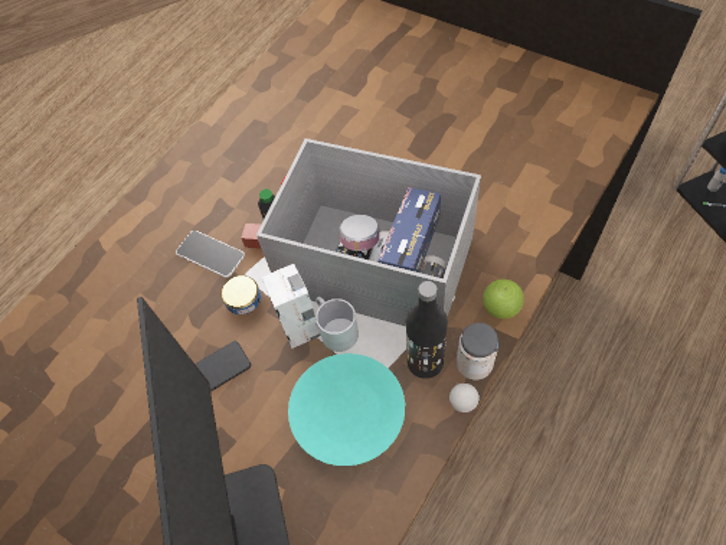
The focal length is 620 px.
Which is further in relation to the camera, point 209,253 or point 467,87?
point 467,87

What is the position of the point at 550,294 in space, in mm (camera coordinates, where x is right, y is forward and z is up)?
(719, 2379, -87)

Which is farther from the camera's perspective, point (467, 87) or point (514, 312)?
point (467, 87)

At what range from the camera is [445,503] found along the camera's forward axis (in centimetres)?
199.9

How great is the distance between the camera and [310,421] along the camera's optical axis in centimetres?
122.1

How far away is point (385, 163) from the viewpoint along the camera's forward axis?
130.3cm

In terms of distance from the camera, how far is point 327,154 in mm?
1343

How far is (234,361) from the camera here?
1306 mm

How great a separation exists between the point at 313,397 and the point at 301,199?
1.432 ft

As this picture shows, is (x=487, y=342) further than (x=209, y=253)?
No

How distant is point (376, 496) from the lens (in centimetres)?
114.5

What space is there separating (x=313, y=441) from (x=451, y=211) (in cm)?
57.2

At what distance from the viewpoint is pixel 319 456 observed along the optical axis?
116.8cm

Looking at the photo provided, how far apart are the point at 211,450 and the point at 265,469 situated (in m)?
0.153

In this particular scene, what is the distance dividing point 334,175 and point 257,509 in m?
0.722

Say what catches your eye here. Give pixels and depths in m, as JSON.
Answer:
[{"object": "phone", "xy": [211, 254], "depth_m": 1.457}, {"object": "bottle", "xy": [425, 333], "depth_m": 1.098}, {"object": "monitor", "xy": [208, 534], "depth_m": 0.899}, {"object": "ball", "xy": [464, 397], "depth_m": 1.178}]

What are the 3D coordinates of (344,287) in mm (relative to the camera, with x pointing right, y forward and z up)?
(-38, 1269, -32)

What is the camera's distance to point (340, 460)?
1162mm
